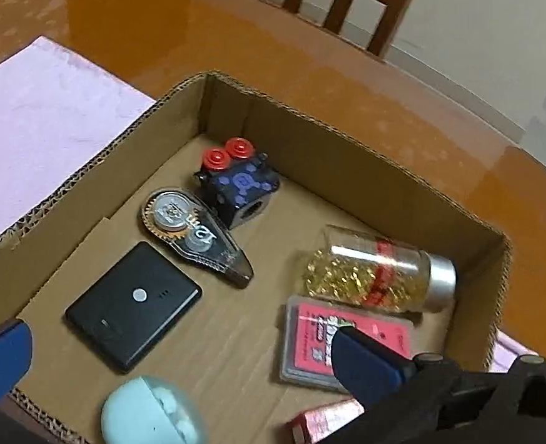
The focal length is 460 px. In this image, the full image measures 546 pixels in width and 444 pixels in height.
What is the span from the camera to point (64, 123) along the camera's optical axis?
348 millimetres

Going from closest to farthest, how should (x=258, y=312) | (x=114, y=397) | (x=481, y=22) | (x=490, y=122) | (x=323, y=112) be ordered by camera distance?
(x=114, y=397)
(x=258, y=312)
(x=323, y=112)
(x=481, y=22)
(x=490, y=122)

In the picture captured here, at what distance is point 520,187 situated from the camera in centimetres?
46.4

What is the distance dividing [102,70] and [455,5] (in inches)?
70.77

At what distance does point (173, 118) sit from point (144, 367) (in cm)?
16.6

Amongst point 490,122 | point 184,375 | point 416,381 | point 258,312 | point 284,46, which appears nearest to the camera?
point 416,381

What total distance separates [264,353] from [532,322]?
255 mm

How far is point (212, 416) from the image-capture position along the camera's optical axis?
240 millimetres

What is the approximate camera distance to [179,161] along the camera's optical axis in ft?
1.112

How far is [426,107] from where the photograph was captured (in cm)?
49.5

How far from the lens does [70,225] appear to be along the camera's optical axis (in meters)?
0.252

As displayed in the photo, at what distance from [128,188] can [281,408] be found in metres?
0.171

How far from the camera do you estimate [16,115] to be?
0.341m

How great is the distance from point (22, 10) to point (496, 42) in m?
1.877

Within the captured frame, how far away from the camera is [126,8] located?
0.469 m

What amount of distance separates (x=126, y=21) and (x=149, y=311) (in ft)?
1.138

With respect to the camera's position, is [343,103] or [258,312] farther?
[343,103]

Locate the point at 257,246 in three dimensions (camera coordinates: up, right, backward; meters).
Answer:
(-0.016, -0.010, -0.314)

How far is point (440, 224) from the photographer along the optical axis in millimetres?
318

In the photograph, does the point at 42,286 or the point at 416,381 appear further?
the point at 42,286

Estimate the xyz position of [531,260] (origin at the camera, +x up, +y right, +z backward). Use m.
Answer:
(-0.037, 0.256, -0.404)

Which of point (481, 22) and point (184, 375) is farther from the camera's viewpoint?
point (481, 22)

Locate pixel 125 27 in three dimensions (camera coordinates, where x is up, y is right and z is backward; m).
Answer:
(0.208, -0.150, -0.446)
